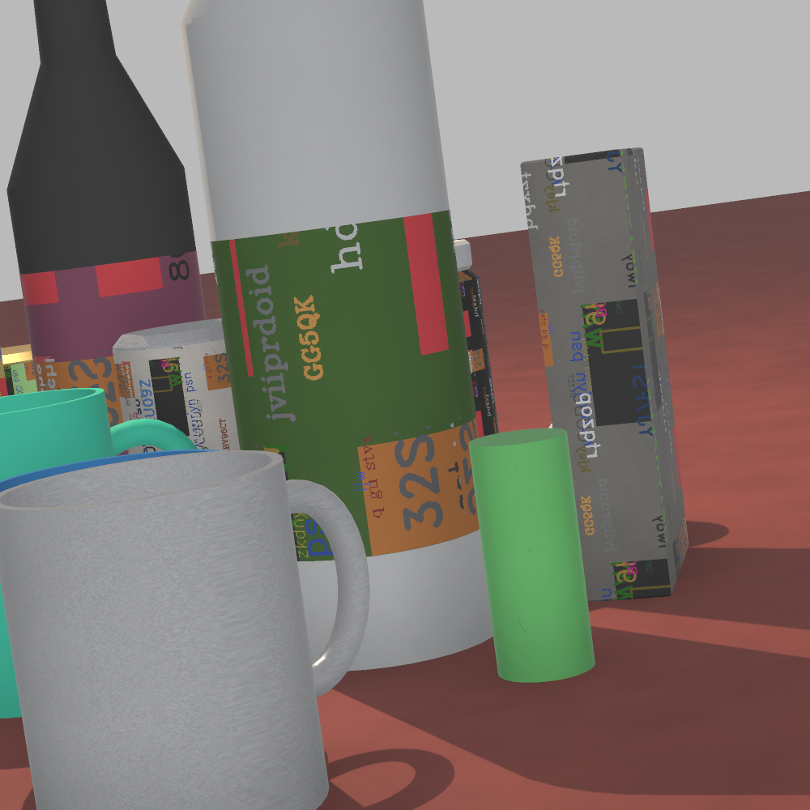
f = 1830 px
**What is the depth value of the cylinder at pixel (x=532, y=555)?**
59.5 centimeters

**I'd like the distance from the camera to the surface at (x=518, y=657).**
60.1 centimeters

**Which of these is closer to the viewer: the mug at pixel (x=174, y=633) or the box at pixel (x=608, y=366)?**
The mug

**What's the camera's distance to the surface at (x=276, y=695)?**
49.0 centimeters

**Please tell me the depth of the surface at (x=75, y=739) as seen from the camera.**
48.0 centimeters

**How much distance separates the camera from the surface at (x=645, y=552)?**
69.2 centimeters

